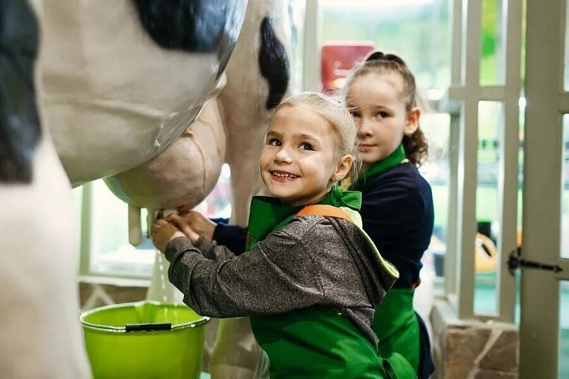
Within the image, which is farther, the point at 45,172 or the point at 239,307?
the point at 239,307

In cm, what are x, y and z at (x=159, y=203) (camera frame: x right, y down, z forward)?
(-18, 2, 79)

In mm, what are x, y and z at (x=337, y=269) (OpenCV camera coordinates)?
(66, 99, 694)

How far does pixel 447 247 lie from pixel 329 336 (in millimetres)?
1214

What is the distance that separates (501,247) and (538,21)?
1.82ft

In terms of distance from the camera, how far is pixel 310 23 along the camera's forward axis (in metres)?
1.74

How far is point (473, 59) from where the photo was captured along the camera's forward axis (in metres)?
1.46

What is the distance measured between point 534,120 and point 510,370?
61cm

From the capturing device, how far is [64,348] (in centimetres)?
38

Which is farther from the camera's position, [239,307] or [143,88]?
[239,307]

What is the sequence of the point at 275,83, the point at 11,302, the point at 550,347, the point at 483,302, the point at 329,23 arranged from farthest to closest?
1. the point at 329,23
2. the point at 483,302
3. the point at 550,347
4. the point at 275,83
5. the point at 11,302

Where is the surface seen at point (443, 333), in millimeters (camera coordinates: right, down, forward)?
(414, 376, 1461)

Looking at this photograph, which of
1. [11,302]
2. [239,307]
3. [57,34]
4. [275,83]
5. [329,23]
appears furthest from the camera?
[329,23]

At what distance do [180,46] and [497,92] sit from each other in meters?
1.15

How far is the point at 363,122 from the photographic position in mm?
949

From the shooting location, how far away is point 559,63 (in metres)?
1.31

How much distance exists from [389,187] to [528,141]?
0.59 m

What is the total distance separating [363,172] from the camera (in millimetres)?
971

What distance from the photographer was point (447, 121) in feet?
5.80

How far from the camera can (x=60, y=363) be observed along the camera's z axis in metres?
0.38

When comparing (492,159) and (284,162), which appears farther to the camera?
(492,159)

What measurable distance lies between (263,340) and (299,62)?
4.04ft

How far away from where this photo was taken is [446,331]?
4.69 ft
